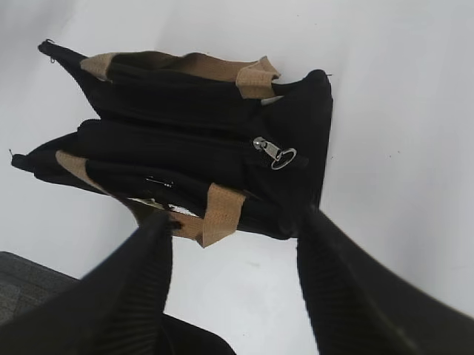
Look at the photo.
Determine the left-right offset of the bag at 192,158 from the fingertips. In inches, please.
Left by 1in.
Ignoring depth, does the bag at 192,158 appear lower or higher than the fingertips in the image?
Higher.
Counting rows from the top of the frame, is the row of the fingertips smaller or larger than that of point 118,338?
Smaller.
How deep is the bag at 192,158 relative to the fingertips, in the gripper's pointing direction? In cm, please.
Approx. 14cm.
